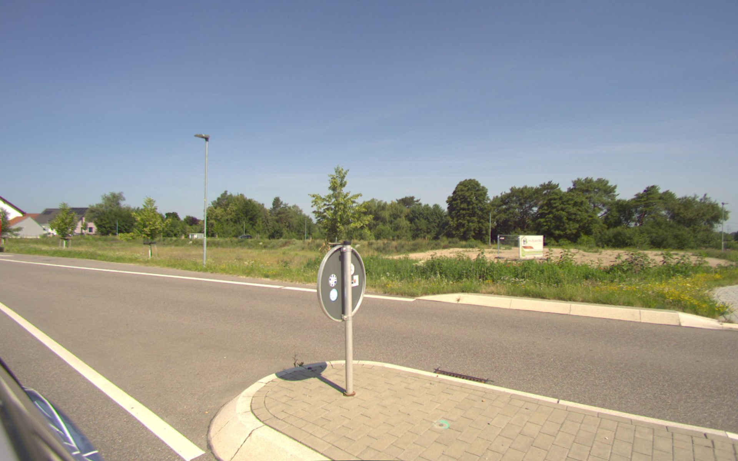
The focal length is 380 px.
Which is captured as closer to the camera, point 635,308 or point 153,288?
point 635,308

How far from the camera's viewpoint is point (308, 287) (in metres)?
10.1

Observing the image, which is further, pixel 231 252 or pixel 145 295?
pixel 231 252

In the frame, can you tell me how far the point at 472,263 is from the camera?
20.1 meters

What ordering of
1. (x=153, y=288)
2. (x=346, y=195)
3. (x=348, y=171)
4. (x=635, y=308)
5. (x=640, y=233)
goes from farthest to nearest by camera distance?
(x=640, y=233) > (x=348, y=171) > (x=346, y=195) > (x=153, y=288) > (x=635, y=308)

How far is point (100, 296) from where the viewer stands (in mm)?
9089

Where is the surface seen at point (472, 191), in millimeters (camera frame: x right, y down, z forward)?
(21635, -7315, 75531)

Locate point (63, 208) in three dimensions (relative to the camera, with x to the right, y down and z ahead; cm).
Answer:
(-2363, -163, 3027)

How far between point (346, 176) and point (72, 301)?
8381 mm

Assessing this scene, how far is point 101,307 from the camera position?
777cm

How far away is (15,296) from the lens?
9.24 meters

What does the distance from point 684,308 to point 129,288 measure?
1225 centimetres

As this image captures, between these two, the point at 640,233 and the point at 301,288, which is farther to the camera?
the point at 640,233

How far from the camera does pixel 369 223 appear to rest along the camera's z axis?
1284 centimetres

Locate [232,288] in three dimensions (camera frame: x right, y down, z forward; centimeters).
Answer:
(-344, 151, 1007)

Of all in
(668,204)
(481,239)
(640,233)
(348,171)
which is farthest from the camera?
(481,239)

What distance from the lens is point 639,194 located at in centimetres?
6592

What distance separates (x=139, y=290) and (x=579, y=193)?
7532 centimetres

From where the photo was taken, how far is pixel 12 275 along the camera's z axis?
45.0 ft

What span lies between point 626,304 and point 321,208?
9282 millimetres

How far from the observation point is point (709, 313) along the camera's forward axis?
20.3ft

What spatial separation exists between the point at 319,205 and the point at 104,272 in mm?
8507

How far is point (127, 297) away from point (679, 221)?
76088 millimetres
